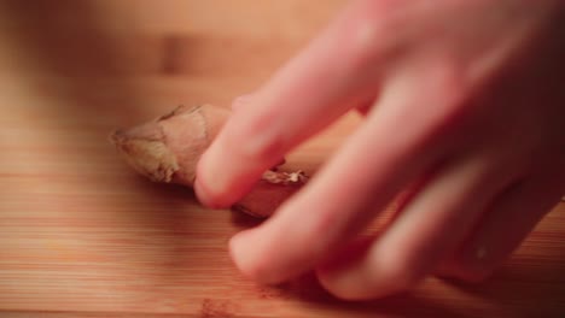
Query: ok so the spot at pixel (407, 130) and the ginger root, which one is further away from the camera in this shot
Result: the ginger root
Query: Find the difference in distance from the camera, the spot at pixel (112, 183) versus the spot at pixel (519, 146).
Result: roughly 2 inches
Query: what's the real distance the ginger root @ (185, 148) to the spot at pixel (407, 130)
Result: roughly 3 inches
Query: how far between the spot at pixel (112, 183) and the spot at pixel (379, 168)
Result: roughly 3 inches
Query: 4.2 inches — is the spot at pixel (379, 168) closer than that to the camera? True or false?
Result: false
